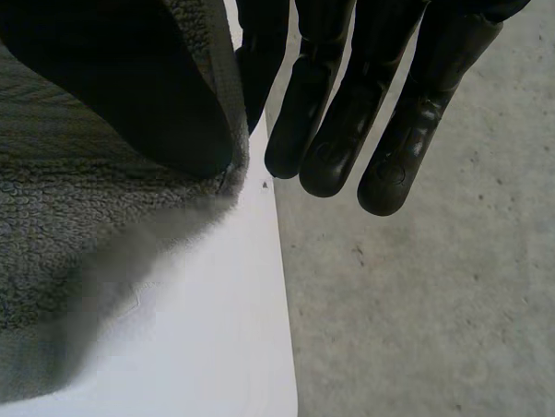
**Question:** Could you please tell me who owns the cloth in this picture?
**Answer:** I'm sorry, but the photo doesn't show who owns the cloth, so I can't tell.

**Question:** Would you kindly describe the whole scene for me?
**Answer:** A black robotic hand reaches in from the top of the view, with one digit over a grey, fluffy towel on the left. The towel lies on a white surface, whose edge runs down the middle of the picture. To the right of that edge is a speckled grey floor.

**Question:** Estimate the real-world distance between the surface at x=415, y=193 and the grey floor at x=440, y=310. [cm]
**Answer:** The real-world distance between the surface at x=415, y=193 and the grey floor at x=440, y=310 is approximately 15.5 cm.

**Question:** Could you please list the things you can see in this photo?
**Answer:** I can see black robotic fingers, a grey towel, a white surface and a grey floor.

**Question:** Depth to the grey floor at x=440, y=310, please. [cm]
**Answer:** The distance from the camera to the grey floor at x=440, y=310 is 47.2 cm.

